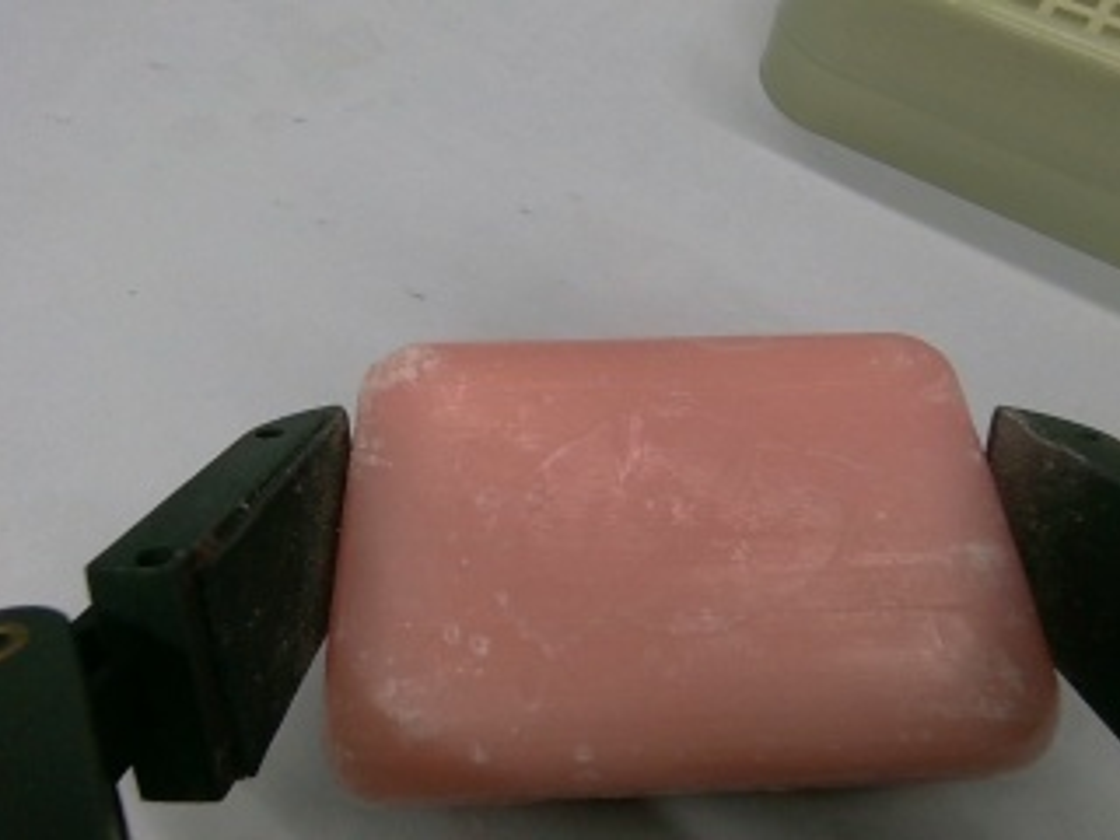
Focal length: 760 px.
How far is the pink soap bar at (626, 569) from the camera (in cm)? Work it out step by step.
Physical size ≈ 6.7 cm
Edge pixels: (337, 575), (1016, 561)
Apparent size = √((1016 - 337)² + (575 - 561)²) = 679 px
Distance = focal length × physical size / apparent size = 760 × 6.7 / 679 = 7.5 cm
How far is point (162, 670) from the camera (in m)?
0.061
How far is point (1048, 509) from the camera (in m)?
0.080
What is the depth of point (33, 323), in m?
0.129
